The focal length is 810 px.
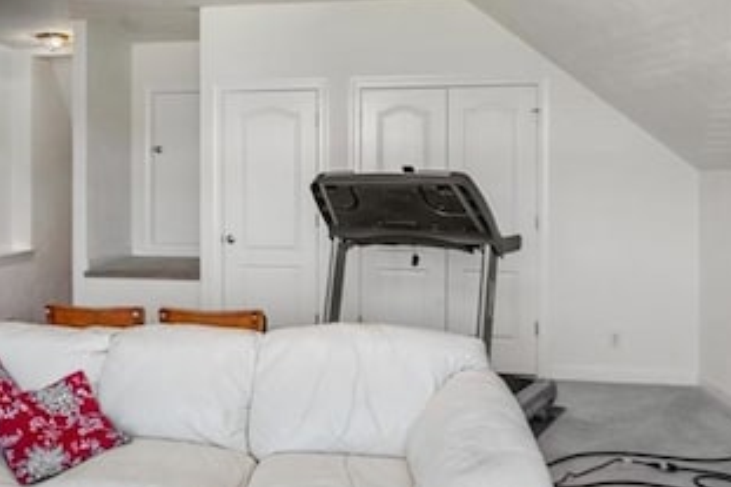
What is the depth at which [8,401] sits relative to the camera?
2.74 m

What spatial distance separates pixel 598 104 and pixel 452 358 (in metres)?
3.17

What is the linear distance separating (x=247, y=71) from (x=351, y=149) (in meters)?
0.94

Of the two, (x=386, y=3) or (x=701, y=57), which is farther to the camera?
(x=386, y=3)

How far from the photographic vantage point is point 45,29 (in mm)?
6003

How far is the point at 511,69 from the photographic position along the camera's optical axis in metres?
5.69

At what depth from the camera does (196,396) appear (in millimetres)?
3030

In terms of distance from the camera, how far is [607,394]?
218 inches

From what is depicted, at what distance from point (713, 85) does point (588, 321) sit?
2.27m

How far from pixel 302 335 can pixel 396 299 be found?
2754mm

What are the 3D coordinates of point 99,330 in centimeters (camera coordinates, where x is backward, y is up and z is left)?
(-327, -36, 109)

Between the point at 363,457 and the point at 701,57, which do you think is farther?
the point at 701,57

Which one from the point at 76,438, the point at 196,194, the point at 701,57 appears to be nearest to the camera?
the point at 76,438

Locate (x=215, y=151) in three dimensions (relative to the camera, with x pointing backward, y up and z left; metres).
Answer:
(-5.83, 0.67, 1.11)

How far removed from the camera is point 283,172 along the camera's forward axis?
5849mm

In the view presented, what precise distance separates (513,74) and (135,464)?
13.1ft

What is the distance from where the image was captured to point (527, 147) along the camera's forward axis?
5761mm

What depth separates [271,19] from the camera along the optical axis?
18.8 feet

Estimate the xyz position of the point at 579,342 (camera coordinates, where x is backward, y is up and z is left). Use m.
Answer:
(-5.87, -0.65, -1.42)

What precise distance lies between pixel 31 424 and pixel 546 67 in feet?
13.8

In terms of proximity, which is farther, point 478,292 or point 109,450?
point 478,292

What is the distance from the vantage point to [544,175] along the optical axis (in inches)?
227

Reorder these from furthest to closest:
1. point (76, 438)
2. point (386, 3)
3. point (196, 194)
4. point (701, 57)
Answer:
point (196, 194) → point (386, 3) → point (701, 57) → point (76, 438)
